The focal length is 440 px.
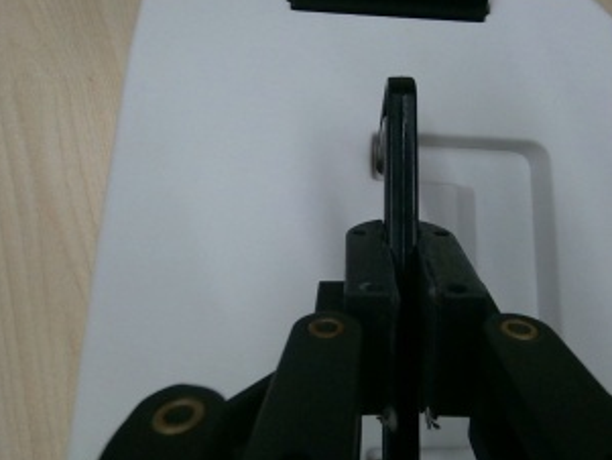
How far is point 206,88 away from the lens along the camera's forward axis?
0.149 m

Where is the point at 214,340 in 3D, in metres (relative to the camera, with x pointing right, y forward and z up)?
(-0.026, 0.134, -0.033)

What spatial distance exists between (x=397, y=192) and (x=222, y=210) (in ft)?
0.211

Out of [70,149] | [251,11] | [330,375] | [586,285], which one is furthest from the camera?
[70,149]

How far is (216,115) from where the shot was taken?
147mm

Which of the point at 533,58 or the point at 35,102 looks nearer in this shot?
the point at 533,58

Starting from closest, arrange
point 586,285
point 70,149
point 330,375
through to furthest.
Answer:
point 330,375 < point 586,285 < point 70,149

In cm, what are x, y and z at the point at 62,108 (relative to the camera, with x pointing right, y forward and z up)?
(-9.5, 18.3, 4.8)

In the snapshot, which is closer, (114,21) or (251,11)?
(251,11)

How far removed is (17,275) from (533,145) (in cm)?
18.9

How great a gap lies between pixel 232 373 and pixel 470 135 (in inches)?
4.08

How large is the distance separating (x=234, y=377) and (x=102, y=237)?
6.3 cm

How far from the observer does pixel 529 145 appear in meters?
0.140

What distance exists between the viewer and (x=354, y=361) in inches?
2.55

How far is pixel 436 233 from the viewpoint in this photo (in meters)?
0.103

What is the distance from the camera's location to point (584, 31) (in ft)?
0.478

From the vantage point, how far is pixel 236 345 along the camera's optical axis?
0.427 feet

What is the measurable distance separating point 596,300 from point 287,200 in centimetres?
10.2

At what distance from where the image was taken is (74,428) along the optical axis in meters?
0.109

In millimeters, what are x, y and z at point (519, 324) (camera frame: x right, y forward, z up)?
(36, 71, -16)

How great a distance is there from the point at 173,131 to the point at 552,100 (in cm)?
12.7

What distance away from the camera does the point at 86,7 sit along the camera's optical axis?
7.53 inches
